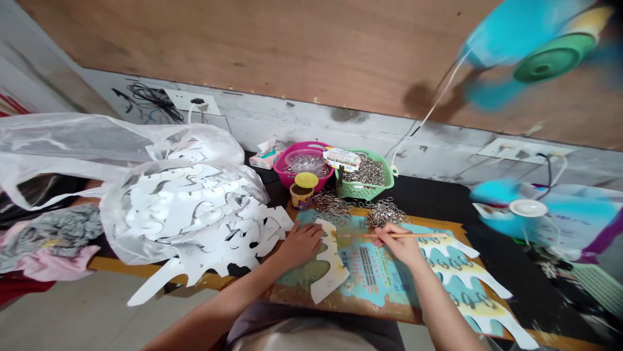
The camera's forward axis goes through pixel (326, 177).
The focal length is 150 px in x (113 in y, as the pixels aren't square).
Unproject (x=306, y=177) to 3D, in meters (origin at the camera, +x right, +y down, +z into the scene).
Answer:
(-0.055, 0.001, 0.426)

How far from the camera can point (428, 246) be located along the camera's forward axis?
44.6 centimetres

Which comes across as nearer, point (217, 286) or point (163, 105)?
point (217, 286)

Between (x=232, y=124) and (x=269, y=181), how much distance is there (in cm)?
35.6

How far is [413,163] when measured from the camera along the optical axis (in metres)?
0.662

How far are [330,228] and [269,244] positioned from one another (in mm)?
170

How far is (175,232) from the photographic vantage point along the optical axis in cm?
30.4

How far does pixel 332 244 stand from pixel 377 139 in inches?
19.69

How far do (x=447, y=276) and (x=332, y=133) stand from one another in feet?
2.168

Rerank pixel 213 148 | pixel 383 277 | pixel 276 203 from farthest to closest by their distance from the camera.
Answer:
1. pixel 276 203
2. pixel 213 148
3. pixel 383 277

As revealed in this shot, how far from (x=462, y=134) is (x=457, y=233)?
17.32 inches

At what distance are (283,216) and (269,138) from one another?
1.429ft

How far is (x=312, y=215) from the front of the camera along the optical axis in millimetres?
475

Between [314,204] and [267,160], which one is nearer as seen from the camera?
[314,204]

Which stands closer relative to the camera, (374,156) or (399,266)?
(399,266)

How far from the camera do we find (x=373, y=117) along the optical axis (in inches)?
20.26

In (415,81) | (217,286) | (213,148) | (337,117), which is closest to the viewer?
(217,286)

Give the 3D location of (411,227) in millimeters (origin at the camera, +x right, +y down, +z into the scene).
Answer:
(281, 215, 495)

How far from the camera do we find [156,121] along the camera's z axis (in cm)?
65.2

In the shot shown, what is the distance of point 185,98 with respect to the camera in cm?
54.2

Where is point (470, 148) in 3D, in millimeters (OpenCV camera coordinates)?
(543, -141, 569)

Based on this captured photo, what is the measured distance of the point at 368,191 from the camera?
0.502 m

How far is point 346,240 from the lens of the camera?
1.390 feet
